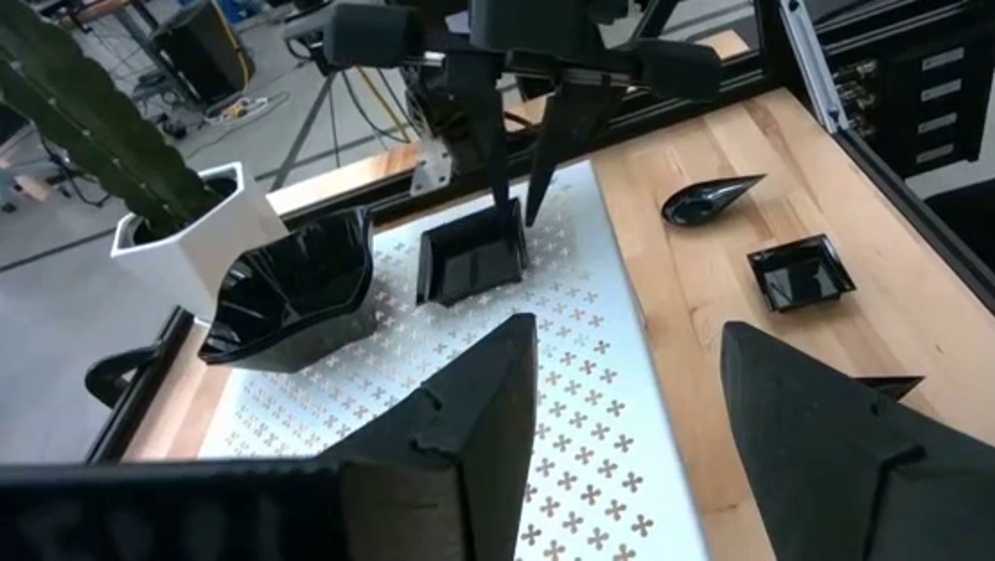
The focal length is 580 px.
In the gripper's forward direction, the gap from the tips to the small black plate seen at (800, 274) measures 29.9 cm.
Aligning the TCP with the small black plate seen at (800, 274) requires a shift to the right.
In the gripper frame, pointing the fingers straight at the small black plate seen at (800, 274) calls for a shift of 15.1 cm to the right and 11.3 cm down.
